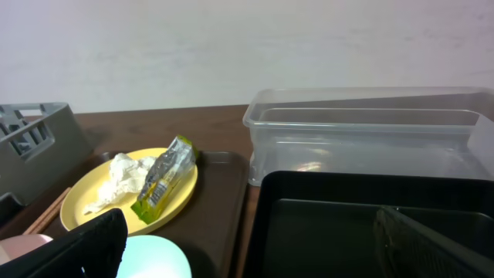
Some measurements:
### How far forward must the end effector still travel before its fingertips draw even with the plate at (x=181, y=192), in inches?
8.2 in more.

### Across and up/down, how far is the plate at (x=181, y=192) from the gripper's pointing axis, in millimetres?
Move the gripper 88 mm to the left and 140 mm down.

